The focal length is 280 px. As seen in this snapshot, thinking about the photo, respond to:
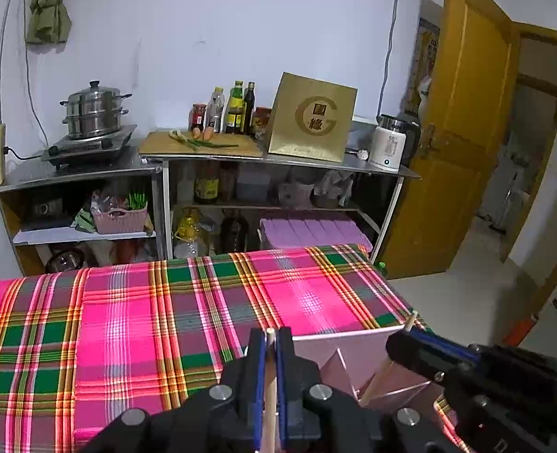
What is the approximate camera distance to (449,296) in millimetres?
1631

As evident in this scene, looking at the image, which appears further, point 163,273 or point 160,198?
point 160,198

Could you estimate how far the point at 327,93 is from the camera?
3.046ft

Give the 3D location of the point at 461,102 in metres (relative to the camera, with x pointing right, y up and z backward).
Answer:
(0.959, 0.690, -1.164)

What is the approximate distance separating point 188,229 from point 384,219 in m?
0.944

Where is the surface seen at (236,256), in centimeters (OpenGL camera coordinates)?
(-7.2, -5.2, -48.7)

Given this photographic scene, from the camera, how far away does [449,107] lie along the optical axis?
1163mm

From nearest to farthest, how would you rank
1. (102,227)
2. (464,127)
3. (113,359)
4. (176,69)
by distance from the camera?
(113,359)
(102,227)
(176,69)
(464,127)

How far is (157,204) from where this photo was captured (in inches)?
37.73

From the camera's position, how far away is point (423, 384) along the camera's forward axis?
0.174m

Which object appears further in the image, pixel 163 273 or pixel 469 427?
pixel 163 273

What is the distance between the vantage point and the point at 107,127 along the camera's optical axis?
35.58 inches

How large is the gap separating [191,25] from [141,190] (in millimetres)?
820

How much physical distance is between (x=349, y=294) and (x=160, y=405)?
0.324 m

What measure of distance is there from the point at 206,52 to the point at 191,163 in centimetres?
54.7

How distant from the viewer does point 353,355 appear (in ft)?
0.658

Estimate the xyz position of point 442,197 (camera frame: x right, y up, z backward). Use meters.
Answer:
(0.959, 0.194, -1.460)

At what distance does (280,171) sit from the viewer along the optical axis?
4.757 feet

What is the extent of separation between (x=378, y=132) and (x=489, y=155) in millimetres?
1001

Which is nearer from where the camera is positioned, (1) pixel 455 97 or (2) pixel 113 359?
(2) pixel 113 359

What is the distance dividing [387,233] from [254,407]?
1531 mm

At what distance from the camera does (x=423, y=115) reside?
3.971 ft

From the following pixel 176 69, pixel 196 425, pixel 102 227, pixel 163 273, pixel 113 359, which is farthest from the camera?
pixel 176 69
